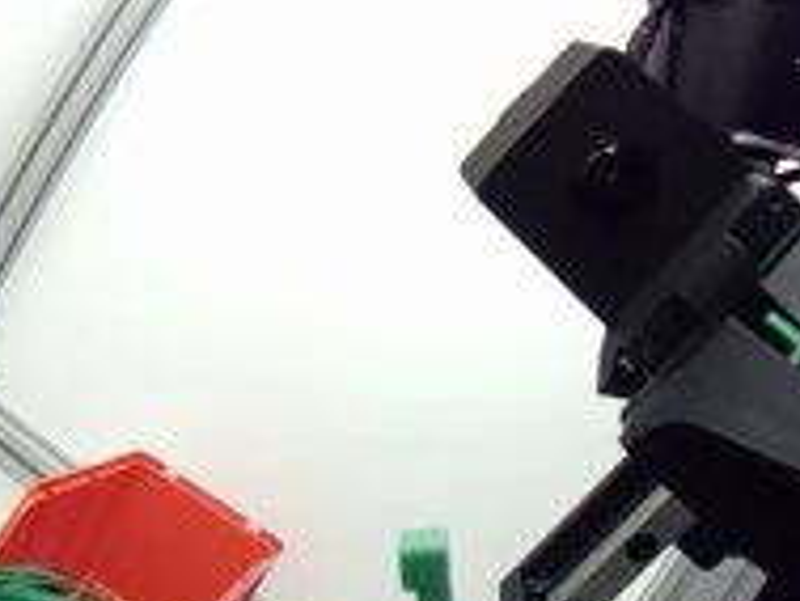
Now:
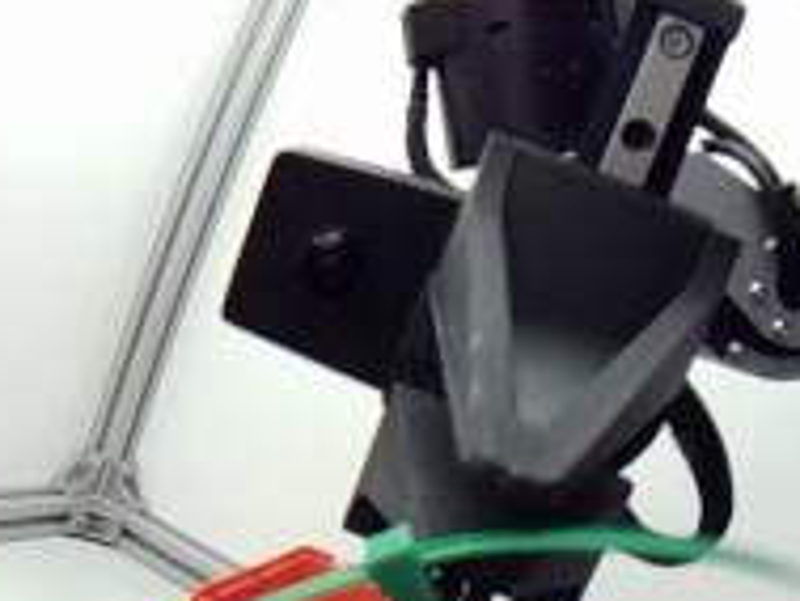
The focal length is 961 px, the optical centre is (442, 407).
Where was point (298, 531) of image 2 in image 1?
[130, 432]
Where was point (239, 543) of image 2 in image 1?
[68, 435]
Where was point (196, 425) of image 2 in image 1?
[44, 311]
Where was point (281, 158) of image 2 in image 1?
moved
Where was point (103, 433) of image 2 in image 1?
out of view
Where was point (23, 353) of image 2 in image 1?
out of view
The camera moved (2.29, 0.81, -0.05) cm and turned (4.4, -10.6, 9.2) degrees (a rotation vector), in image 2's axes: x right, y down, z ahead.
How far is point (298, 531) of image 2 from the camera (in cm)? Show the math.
Same point in image 1: (130, 432)
Lens distortion: too large to triangulate
Depth ~ 91.2 cm
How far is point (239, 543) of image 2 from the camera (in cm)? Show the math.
Same point in image 1: (68, 435)
Lens distortion: too large to triangulate
Depth ~ 93.4 cm
